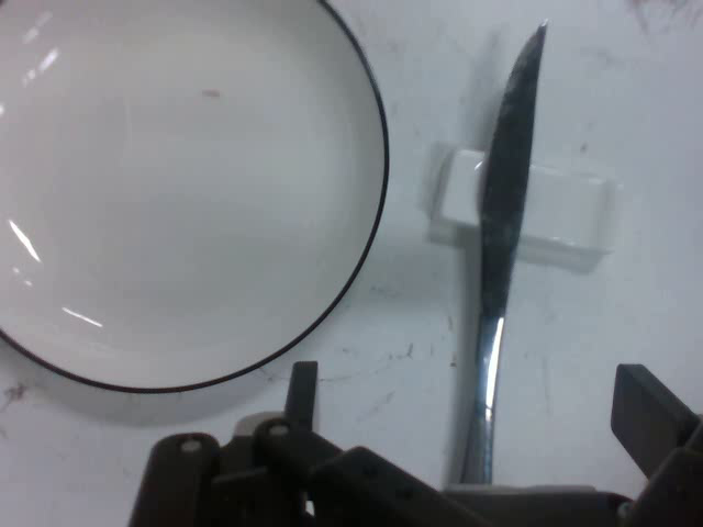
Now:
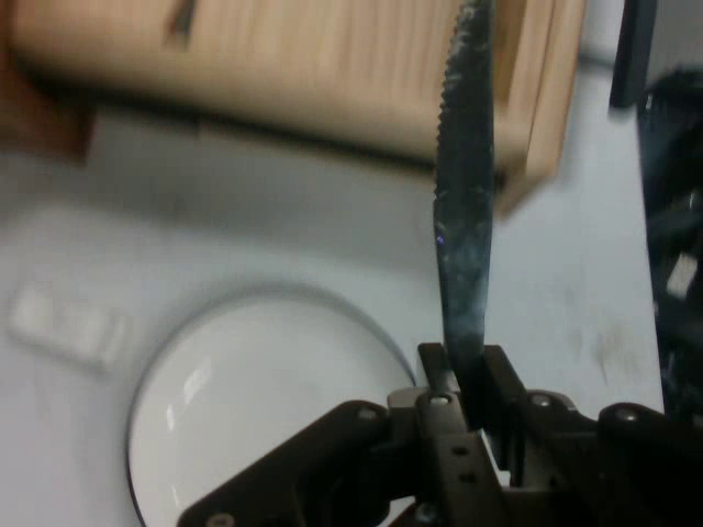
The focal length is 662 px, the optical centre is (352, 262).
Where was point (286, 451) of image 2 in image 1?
on the gripper
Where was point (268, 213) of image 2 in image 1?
out of view
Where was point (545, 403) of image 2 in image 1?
on the gripper
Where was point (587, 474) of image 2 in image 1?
on the gripper
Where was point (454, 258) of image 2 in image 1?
moved
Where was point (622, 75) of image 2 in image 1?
out of view
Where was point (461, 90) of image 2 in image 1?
moved
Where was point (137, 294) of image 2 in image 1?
out of view
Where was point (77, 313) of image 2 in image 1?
out of view
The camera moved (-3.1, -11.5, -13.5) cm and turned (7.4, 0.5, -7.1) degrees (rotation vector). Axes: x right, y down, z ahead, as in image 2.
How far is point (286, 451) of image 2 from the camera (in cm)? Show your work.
Same point in image 1: it moves with the camera, so can't triangulate
Depth by eye ~ 11.9 cm
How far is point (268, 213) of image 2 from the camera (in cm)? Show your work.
Same point in image 1: out of view, so can't triangulate
Depth by eye ~ 44.7 cm
